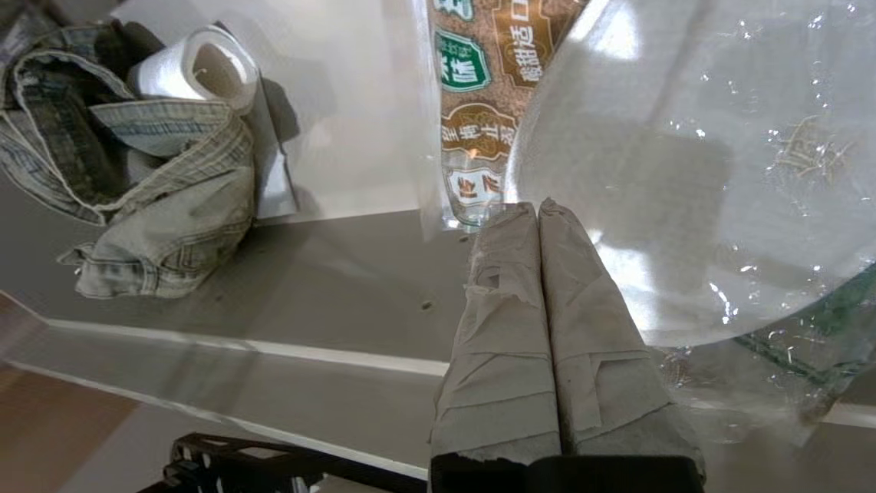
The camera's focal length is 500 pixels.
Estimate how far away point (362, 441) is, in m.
0.288
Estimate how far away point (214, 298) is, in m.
0.472
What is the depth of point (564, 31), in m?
0.198
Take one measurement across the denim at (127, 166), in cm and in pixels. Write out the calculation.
Real span ~ 21.4 cm
Edge pixels: (127, 54), (127, 294)
Span in the image = 294 - 54 = 240 px
